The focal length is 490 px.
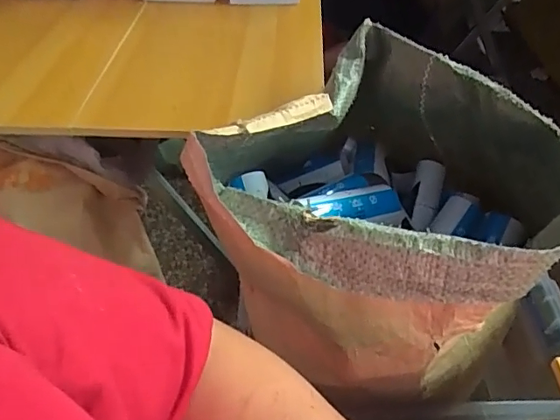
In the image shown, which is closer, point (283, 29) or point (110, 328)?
point (110, 328)

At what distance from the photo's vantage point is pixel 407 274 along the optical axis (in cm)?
34.3

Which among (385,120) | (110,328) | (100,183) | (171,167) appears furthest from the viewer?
(171,167)

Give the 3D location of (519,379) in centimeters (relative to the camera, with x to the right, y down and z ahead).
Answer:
(40.6, 28.6, 82.9)

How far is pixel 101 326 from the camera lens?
0.227 metres

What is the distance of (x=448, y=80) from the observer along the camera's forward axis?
474 mm

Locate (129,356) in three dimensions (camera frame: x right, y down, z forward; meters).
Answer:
(-0.067, 0.066, 0.233)

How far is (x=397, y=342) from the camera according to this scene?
412 millimetres

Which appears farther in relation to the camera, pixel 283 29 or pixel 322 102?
pixel 283 29

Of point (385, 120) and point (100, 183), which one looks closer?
point (385, 120)

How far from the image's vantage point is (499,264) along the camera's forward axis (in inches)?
12.65

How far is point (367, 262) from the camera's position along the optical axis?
351 mm

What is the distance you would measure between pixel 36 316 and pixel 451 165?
52.1 cm

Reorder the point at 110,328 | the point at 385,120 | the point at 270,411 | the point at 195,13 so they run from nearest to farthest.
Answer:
the point at 110,328, the point at 270,411, the point at 385,120, the point at 195,13

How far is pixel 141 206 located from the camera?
29.69 inches

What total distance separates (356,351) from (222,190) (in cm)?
18.2

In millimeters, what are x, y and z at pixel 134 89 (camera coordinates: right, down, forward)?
(-291, -243, 992)

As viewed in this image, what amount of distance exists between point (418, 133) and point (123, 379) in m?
0.464

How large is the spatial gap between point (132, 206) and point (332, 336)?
430mm

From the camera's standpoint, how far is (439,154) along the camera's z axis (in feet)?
1.980

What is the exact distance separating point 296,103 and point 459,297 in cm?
22.6

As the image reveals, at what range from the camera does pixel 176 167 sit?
4.277 feet
